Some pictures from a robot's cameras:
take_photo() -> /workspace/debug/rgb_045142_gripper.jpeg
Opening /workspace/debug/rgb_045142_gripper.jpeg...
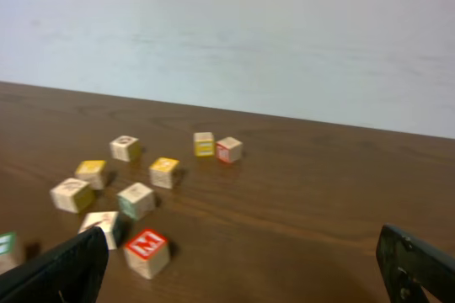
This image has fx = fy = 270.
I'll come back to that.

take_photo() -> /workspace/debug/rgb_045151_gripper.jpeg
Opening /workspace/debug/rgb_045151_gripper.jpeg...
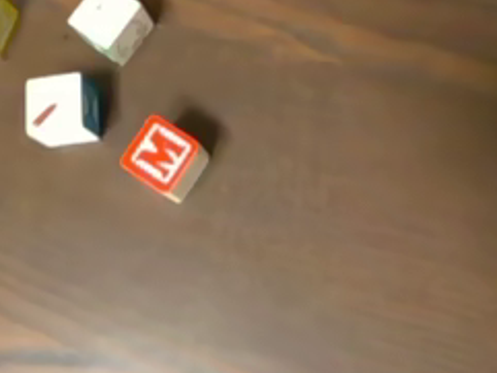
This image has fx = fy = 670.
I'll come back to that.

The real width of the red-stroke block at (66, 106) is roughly 1.6 inches.
